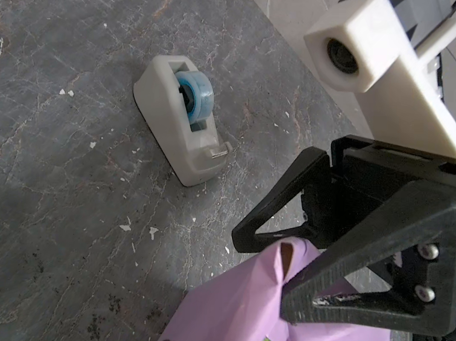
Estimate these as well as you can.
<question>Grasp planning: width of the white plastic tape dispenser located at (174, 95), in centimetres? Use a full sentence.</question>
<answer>Side to side, the width of the white plastic tape dispenser located at (174, 95) is about 6.8 centimetres.</answer>
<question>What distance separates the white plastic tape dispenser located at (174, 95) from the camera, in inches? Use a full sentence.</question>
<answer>The camera is separated from the white plastic tape dispenser located at (174, 95) by 10.5 inches.</answer>
